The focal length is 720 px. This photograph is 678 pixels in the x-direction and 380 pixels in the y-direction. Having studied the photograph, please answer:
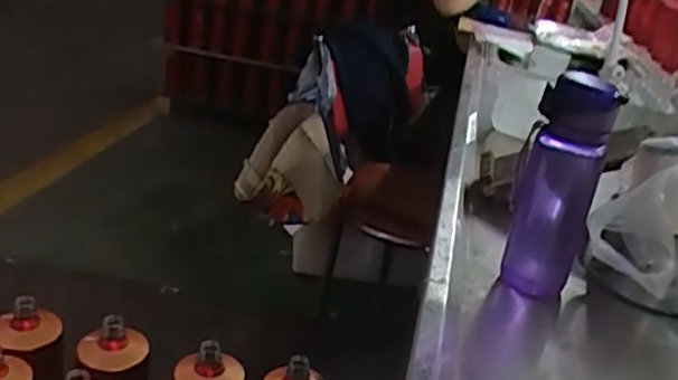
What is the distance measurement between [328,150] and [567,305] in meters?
0.84

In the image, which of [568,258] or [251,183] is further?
[251,183]

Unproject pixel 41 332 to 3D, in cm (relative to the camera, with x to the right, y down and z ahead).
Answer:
(-35.8, 17.2, 86.8)

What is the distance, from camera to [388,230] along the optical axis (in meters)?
1.64

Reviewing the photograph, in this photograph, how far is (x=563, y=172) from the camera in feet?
2.41

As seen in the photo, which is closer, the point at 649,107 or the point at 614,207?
the point at 614,207

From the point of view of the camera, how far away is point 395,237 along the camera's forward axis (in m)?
1.63

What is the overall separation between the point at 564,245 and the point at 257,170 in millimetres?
847

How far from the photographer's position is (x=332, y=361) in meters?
1.51

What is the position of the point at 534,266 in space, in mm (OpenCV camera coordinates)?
(204, 80, 752)

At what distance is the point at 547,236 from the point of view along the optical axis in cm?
74.5

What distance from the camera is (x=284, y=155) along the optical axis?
1505 millimetres

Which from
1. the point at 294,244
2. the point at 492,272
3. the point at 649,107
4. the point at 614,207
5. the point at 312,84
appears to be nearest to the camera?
the point at 614,207

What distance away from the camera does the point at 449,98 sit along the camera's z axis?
1.97 m

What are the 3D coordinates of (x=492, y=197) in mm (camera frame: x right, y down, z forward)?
(213, 10, 999)

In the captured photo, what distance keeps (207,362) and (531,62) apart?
1.62 m

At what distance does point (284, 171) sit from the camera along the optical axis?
1.52 meters

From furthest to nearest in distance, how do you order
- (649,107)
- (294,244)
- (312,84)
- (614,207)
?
1. (294,244)
2. (312,84)
3. (649,107)
4. (614,207)

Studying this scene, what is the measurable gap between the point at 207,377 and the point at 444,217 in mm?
340

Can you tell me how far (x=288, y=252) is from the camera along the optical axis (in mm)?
1976

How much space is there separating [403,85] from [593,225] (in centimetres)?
101.0

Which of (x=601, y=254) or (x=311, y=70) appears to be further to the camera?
(x=311, y=70)

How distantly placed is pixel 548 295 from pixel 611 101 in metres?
0.21
